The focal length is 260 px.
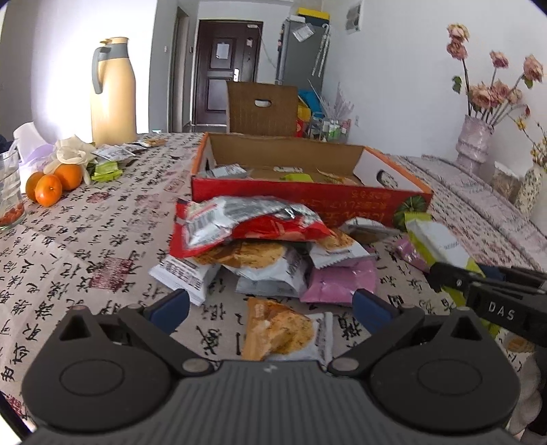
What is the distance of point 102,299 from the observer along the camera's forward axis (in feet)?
0.619

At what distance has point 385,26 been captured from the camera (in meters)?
1.300

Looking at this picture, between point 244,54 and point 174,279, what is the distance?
16.353ft

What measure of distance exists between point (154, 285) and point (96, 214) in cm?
17.7

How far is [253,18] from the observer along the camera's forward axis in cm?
352.3

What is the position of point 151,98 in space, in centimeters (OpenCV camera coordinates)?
(-136.1, -146.1, 239.3)

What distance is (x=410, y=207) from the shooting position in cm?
32.2

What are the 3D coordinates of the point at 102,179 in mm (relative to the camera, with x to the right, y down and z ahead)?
(-306, -87, 383)

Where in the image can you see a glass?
(9, 192)

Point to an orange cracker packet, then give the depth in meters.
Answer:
[280, 332], 0.158 meters

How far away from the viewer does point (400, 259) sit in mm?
294

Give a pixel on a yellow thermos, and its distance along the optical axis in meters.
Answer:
(115, 92), 0.503 meters

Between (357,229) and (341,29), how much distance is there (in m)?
2.877

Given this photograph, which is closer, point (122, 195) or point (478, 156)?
point (122, 195)

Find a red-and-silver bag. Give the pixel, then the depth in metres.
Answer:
(246, 223), 0.209 metres

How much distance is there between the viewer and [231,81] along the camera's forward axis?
1.118 meters

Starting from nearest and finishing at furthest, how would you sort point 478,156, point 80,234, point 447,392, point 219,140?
point 447,392
point 80,234
point 219,140
point 478,156

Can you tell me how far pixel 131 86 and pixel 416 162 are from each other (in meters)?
0.926

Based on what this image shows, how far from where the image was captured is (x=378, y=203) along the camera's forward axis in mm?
307

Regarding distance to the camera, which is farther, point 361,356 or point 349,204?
point 349,204

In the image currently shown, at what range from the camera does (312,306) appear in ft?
0.719
